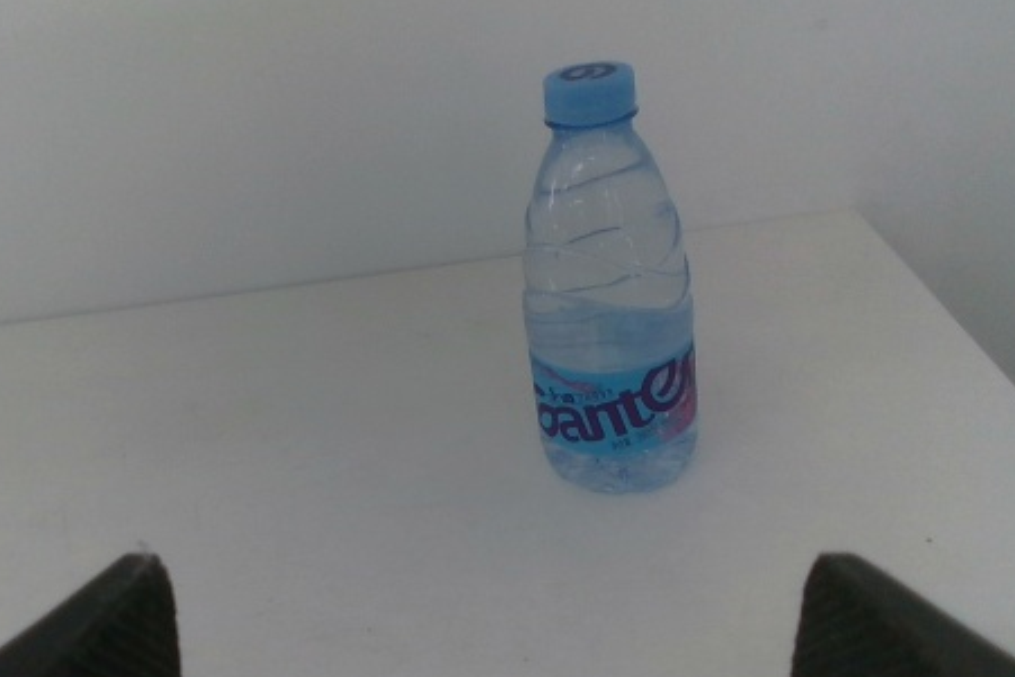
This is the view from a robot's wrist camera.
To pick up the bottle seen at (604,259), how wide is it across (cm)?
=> roughly 6.0 centimetres
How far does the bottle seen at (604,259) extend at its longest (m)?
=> roughly 0.165 metres
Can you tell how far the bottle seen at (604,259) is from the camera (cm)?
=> roughly 36.6 centimetres
